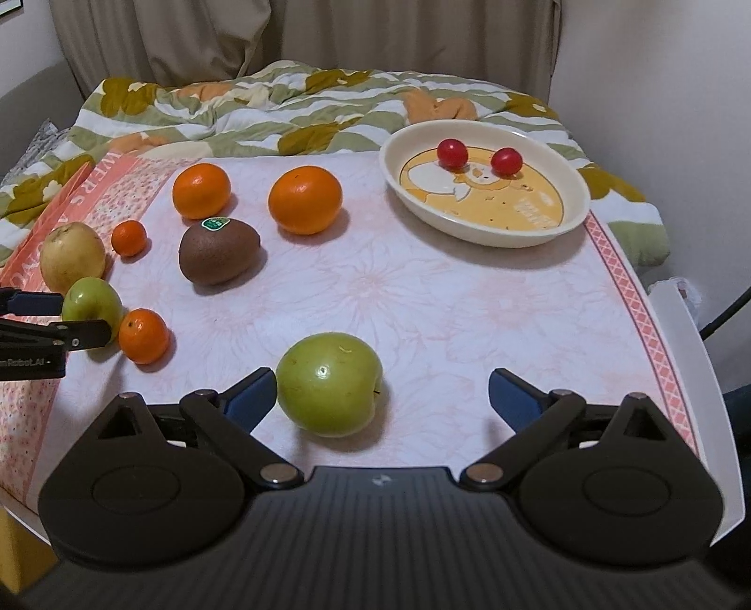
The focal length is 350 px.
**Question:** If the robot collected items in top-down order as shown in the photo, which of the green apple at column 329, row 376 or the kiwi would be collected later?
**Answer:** the green apple

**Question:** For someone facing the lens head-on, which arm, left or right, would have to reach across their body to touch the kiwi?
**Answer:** left

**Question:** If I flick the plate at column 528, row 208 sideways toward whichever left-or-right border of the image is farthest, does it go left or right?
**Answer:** left

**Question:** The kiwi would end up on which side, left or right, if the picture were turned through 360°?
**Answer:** left

